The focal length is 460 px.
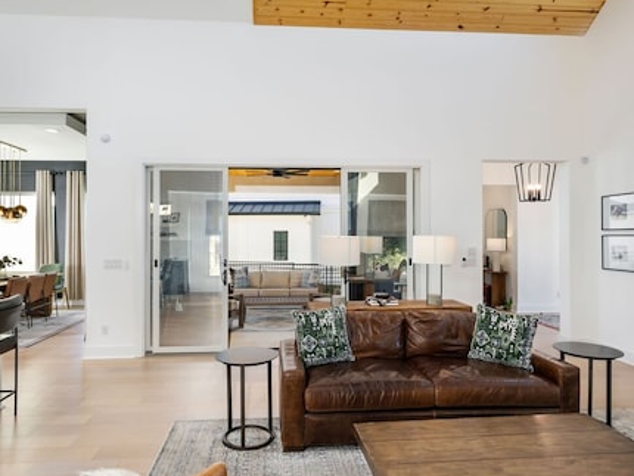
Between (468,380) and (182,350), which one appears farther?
(182,350)

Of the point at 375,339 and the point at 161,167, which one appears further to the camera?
the point at 161,167

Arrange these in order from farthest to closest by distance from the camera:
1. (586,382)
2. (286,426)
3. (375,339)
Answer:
(586,382) > (375,339) > (286,426)

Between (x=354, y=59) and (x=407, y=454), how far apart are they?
464 centimetres

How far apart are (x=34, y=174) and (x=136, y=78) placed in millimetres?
5594

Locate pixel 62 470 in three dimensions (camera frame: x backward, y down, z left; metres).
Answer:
(-2.78, 1.41, 1.55)

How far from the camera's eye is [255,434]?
10.9 ft

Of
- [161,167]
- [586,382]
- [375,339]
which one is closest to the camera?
[375,339]

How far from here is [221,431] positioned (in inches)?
131

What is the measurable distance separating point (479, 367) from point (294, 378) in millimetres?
1365

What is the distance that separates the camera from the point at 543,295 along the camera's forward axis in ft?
28.5

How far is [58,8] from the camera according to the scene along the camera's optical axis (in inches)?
199

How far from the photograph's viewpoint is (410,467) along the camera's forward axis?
2061 millimetres

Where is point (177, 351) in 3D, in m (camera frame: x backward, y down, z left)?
(-5.57, 1.38, 1.70)

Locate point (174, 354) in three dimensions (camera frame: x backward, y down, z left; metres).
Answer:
(-5.52, 1.40, 1.72)

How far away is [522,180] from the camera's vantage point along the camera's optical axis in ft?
25.3

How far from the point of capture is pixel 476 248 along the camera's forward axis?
18.9 ft

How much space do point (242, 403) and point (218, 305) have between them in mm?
2755

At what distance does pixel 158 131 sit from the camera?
5353 mm

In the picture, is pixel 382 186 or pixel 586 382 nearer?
pixel 586 382

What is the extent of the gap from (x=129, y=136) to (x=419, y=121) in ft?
11.5

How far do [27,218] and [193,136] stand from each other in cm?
616

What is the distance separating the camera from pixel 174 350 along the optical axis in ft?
18.3
